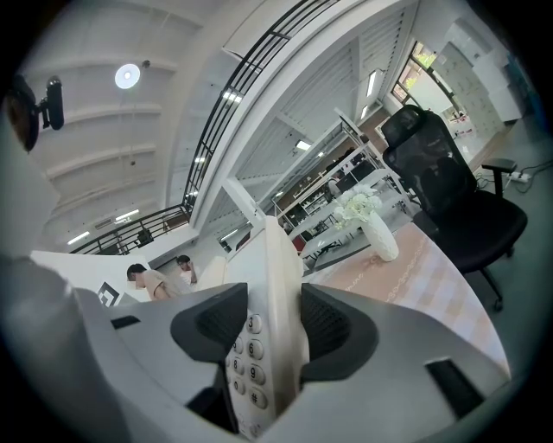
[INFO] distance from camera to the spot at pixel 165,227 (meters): 3.50
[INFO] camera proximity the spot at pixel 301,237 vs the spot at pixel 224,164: spot at pixel 224,164
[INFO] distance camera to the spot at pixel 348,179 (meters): 2.05
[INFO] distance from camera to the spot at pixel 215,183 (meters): 2.52
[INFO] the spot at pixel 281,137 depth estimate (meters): 2.71
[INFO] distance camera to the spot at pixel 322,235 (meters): 2.35
